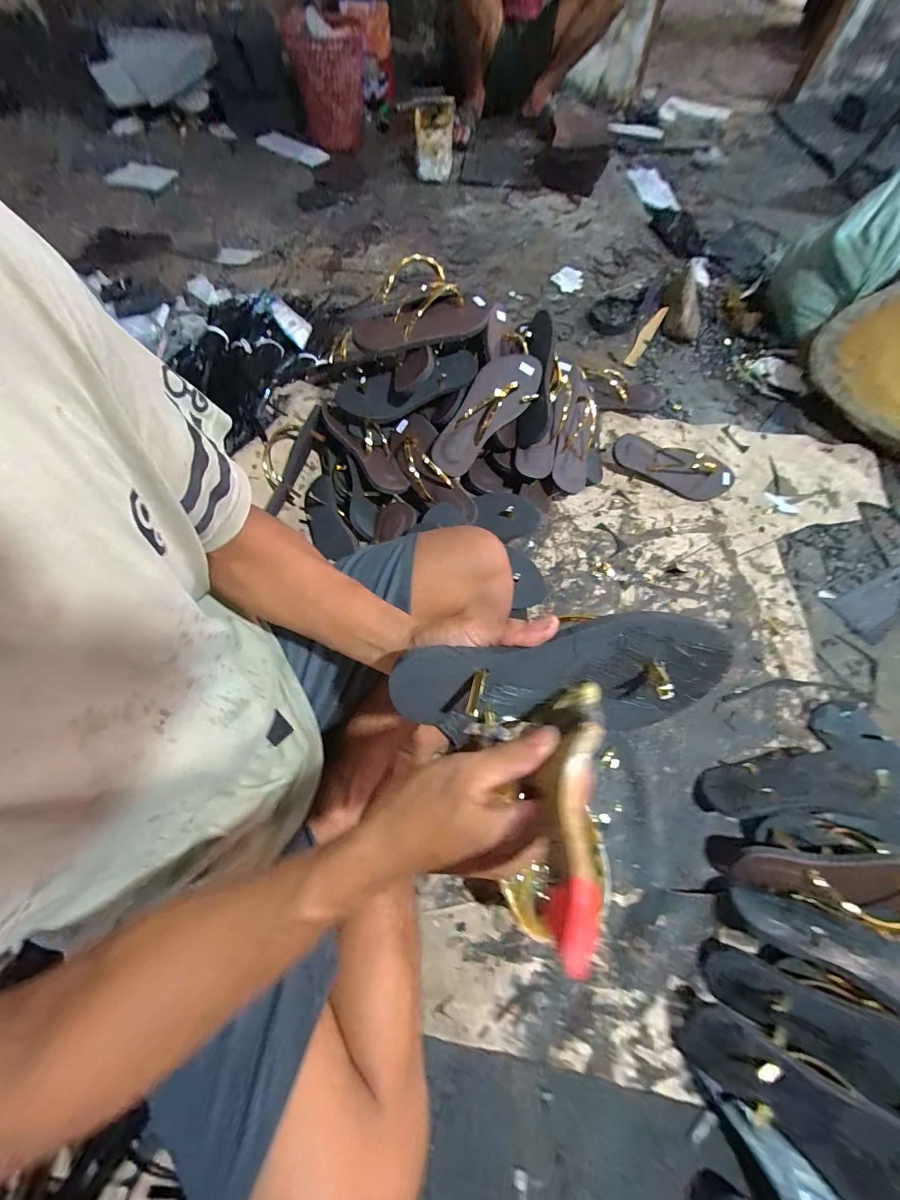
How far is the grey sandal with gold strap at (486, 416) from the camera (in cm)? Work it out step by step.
Endpoints: (534, 357), (434, 464)
True span ≈ 24.8 cm
Span in the image = sqrt((534 - 434)^2 + (464 - 357)^2) = 146 px
Focal length ≈ 390 px
Depth = focal length * true span / span in the image = 390 * 24.8 / 146 = 66.2 cm
